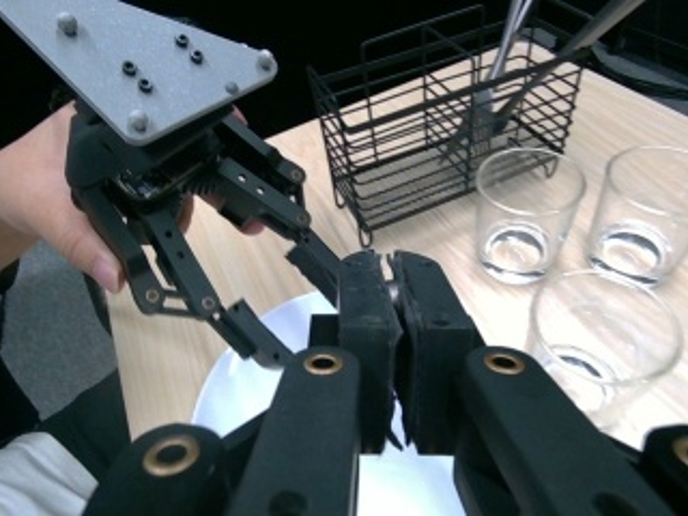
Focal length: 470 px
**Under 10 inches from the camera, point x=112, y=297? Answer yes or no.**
no

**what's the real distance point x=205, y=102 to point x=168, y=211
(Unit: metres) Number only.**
0.064

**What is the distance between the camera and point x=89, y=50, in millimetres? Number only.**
139

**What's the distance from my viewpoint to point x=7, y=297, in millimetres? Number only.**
1324

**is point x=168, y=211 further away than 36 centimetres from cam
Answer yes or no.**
no

